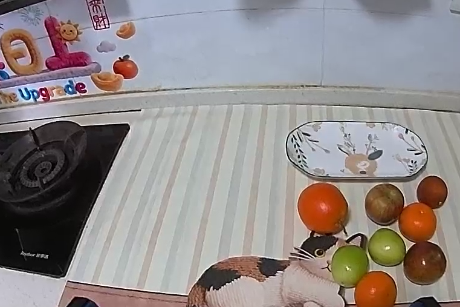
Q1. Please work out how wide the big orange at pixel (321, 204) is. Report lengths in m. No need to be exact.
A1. My estimate is 0.08 m.

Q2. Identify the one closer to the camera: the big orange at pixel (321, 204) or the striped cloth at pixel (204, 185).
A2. Should be the big orange.

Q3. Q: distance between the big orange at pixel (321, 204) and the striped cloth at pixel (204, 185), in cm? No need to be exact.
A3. Best guess: 23 cm.

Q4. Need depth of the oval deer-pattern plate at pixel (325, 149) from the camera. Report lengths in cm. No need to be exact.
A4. Roughly 70 cm.

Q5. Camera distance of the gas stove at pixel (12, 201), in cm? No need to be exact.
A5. 64 cm, roughly.

